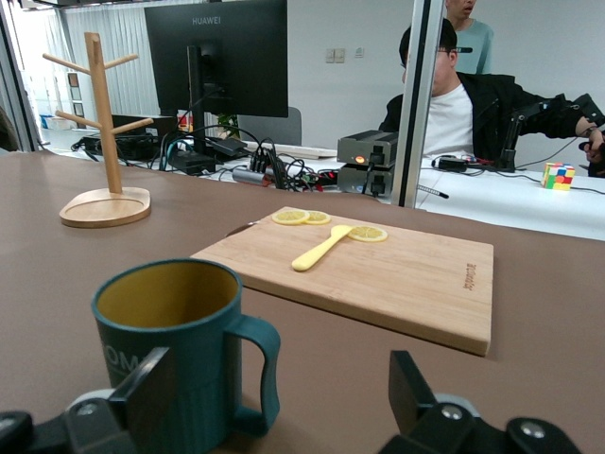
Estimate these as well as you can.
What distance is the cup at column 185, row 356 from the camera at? 18.4 cm
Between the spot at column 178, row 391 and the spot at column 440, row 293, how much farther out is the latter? 18.7 cm
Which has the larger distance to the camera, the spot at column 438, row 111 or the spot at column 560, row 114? the spot at column 438, row 111
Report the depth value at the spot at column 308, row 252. 44.8 cm
